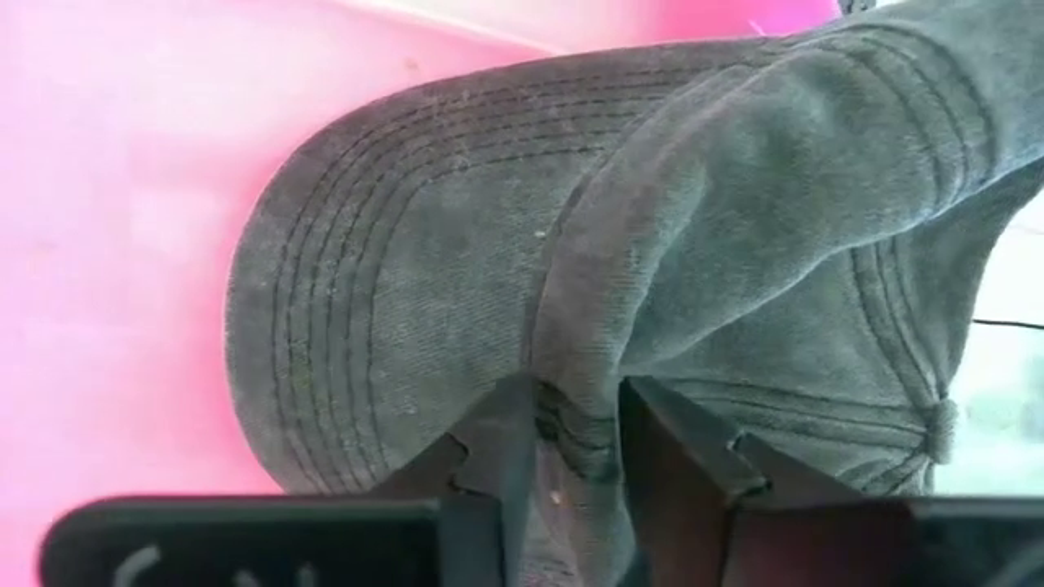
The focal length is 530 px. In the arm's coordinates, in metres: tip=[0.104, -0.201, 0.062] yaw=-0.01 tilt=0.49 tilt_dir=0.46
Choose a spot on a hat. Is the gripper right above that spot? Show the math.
Hat: at (488, 260)
Going straight down, the gripper lands at: (573, 386)
Offset right in the picture: about -0.011 m
Offset up in the picture: about 0.025 m
Picture right, in the arm's axes = (cos(yaw), sin(yaw)) = (cos(-0.01), sin(-0.01)) = (1.000, -0.010)
Picture up, in the arm's axes = (-sin(yaw), cos(yaw)) = (0.010, 1.000)
Move = offset right * picture right + offset up * picture up = -0.011 * (1.000, -0.010) + 0.025 * (0.010, 1.000) = (-0.011, 0.025) m
Target = tip + move = (0.104, -0.201) + (-0.011, 0.025) = (0.093, -0.176) m
Distance to move = sqrt((-0.011)^2 + 0.025^2) = 0.027 m
Lined up (within 0.02 m)? 0.027 >= 0.02, so no
